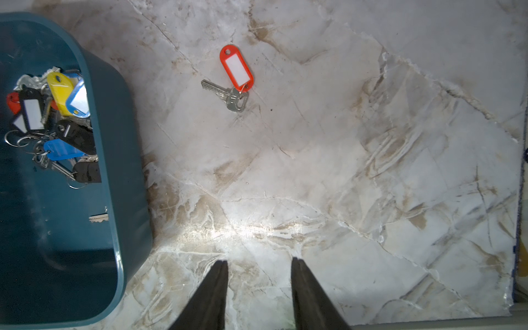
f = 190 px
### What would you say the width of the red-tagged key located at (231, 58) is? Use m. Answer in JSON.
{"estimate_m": 0.022}

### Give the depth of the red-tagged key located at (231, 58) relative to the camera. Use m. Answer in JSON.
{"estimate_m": 0.197}

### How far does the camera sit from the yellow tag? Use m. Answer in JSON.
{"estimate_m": 0.186}

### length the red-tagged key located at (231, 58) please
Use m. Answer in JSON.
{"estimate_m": 0.049}

